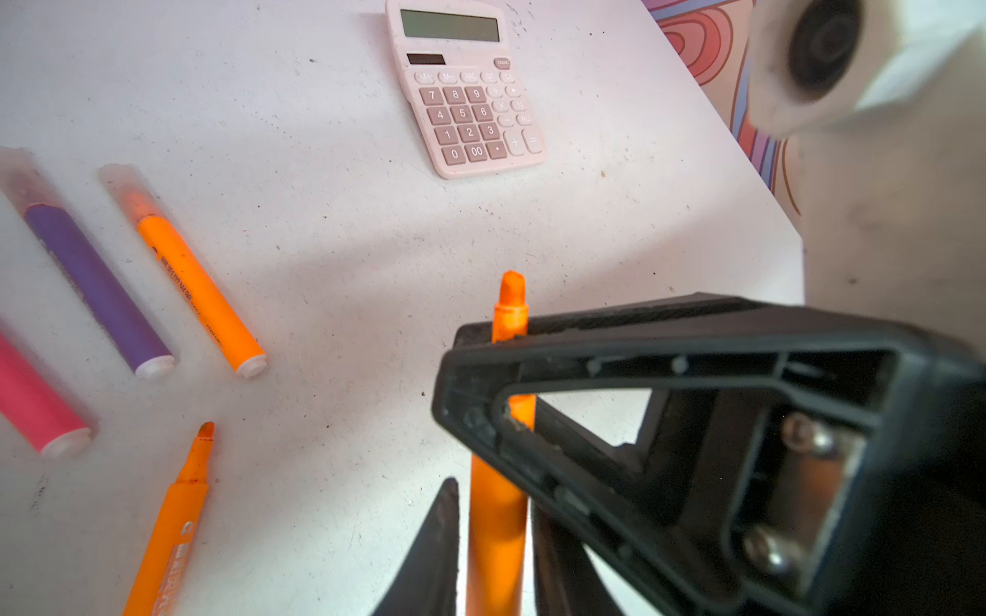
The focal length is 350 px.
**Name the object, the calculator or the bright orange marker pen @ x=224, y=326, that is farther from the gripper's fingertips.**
The calculator.

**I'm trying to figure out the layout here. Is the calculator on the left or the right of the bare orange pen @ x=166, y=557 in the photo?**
Right.

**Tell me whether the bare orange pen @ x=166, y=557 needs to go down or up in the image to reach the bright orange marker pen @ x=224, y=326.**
Up.

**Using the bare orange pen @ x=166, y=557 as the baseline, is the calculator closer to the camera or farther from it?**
Farther.

